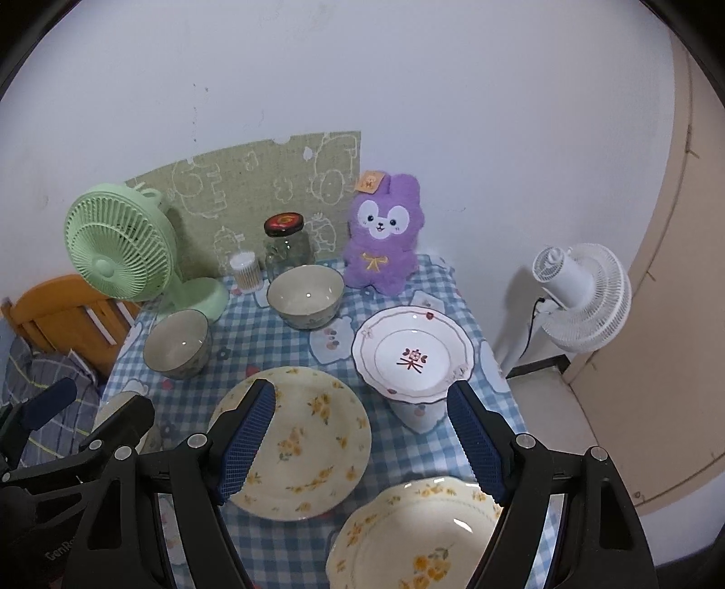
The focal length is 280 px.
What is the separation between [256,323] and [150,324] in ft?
0.866

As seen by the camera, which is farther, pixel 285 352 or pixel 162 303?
pixel 162 303

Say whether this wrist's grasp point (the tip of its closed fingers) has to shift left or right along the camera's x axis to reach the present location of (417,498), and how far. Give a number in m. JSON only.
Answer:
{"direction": "right", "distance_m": 0.060}

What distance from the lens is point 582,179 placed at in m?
0.500

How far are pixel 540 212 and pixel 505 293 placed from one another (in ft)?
0.892

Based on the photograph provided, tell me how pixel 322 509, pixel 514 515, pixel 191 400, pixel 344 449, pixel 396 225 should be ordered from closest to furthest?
1. pixel 514 515
2. pixel 322 509
3. pixel 344 449
4. pixel 191 400
5. pixel 396 225

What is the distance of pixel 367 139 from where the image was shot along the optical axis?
432mm

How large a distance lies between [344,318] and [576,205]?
697 mm

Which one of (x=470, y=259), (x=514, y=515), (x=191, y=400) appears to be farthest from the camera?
(x=470, y=259)

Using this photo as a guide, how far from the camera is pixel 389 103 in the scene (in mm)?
386

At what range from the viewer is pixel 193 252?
0.528m

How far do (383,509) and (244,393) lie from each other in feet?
0.751

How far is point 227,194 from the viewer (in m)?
0.459

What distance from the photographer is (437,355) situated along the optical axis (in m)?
0.411

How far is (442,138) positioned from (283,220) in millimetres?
337

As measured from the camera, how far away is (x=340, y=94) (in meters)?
0.366

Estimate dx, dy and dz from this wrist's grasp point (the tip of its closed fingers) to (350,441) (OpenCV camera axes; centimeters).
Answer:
(-1.3, 11.3, 16.8)

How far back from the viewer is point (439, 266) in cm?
58.0

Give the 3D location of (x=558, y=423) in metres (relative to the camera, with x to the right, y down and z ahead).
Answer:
(0.916, 0.520, 0.977)

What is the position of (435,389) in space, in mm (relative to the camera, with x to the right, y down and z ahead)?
(101, 106, 357)

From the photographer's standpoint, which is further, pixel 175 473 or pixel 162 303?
pixel 162 303

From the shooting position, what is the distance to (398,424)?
0.338 metres

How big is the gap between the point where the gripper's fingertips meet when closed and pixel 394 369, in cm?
27.7

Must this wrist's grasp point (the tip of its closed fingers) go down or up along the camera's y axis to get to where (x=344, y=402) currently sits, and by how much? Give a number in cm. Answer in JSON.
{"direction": "down", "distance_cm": 7.6}

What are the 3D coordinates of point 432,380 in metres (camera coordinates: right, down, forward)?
(0.103, 0.099, 0.379)

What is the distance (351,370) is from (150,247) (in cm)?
33.9

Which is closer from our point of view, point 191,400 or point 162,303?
point 191,400
